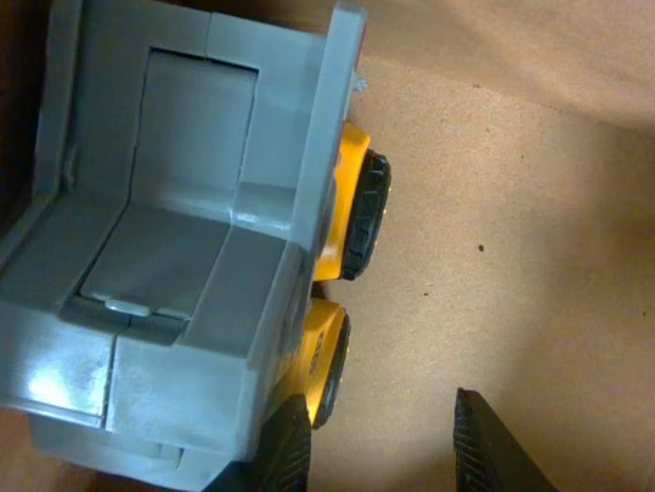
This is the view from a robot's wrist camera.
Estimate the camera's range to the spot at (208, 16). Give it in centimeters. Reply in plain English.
The estimated depth of the spot at (208, 16) from the camera is 7.2 centimetres.
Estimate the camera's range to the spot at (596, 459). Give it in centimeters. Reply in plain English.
The estimated depth of the spot at (596, 459) from the camera is 15.1 centimetres.
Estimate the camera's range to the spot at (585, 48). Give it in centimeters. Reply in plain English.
The estimated depth of the spot at (585, 48) from the camera is 8.0 centimetres.
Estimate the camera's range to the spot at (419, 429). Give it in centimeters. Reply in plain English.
The estimated depth of the spot at (419, 429) from the camera is 15.2 centimetres.
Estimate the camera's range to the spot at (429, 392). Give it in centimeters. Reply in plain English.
The estimated depth of the spot at (429, 392) from the camera is 15.0 centimetres.
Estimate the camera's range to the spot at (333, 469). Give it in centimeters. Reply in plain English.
The estimated depth of the spot at (333, 469) from the camera is 15.7 centimetres.
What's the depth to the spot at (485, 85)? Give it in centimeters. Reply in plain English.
Looking through the camera, the spot at (485, 85) is about 12.8 centimetres away.
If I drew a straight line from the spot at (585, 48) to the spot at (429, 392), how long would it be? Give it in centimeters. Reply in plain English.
The spot at (429, 392) lies at a distance from the spot at (585, 48) of about 11.0 centimetres.
